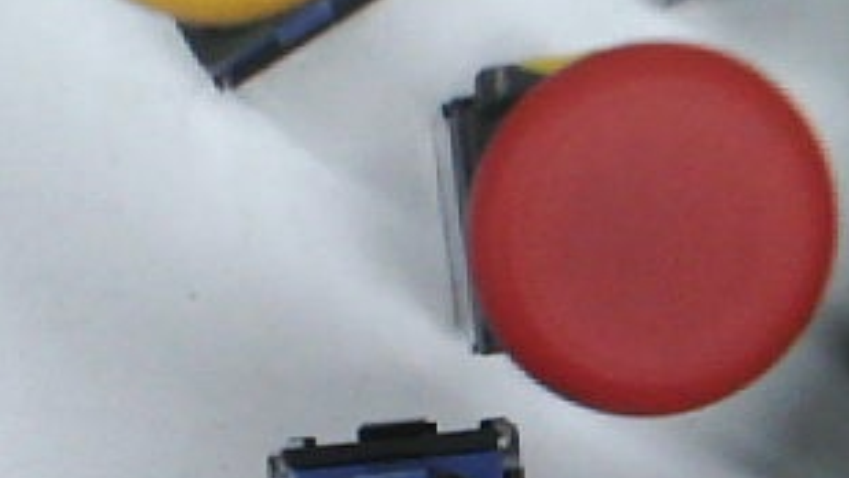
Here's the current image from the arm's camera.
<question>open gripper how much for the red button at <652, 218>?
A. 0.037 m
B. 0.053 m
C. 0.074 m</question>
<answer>A. 0.037 m</answer>
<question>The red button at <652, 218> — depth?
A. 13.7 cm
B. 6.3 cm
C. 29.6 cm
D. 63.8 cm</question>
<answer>A. 13.7 cm</answer>
